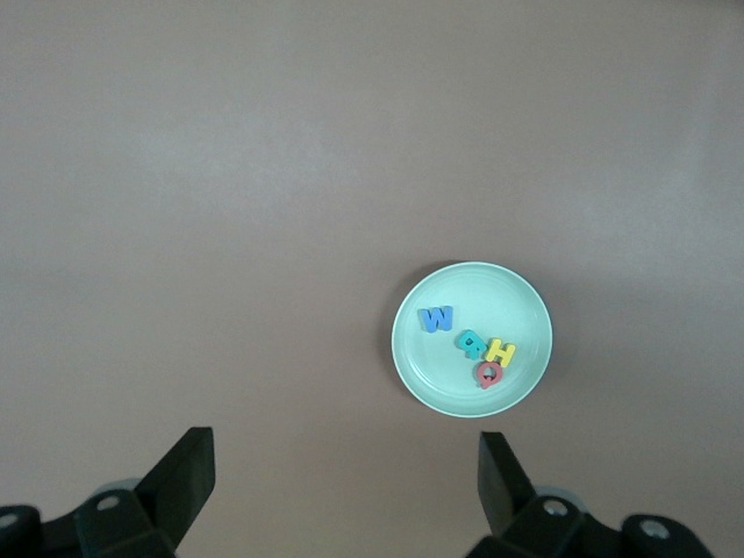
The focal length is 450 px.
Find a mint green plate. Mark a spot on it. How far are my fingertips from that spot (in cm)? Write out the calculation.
Where the fingertips would meet: at (347, 454), depth ≈ 16.4 cm
Mint green plate: at (492, 301), depth ≈ 57.5 cm
Forward = object depth - fingertip depth = 57.5 - 16.4 = 41.1 cm
Right of the fingertips ≈ 15.9 cm
Down from the fingertips ≈ -4.0 cm
Total distance = √(forward² + right² + down²) = √(41.1² + 15.9² + (-4.0)²) = 44.2 cm
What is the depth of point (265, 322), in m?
0.588
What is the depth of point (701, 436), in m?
0.603
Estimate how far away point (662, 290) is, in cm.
57.6
